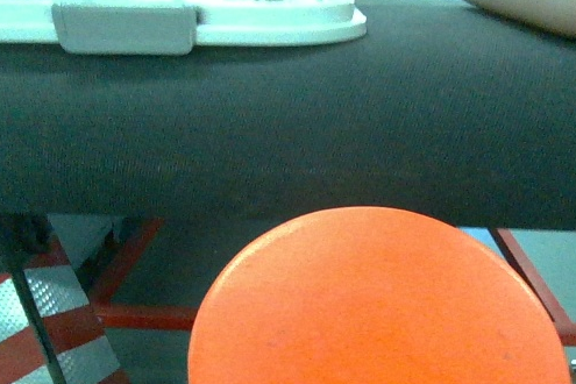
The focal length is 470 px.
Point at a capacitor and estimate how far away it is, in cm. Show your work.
Pixel: (382, 369)
Endpoints: (187, 365), (567, 365)
Size in the image = 567 − 187 = 380 px
Physical size ≈ 5.2 cm
Distance from the camera = focal length × physical size / size in the image = 470 × 5.2 / 380 = 6.4 cm
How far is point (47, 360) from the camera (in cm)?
60.6
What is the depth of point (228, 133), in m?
0.195
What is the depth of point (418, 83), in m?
0.211
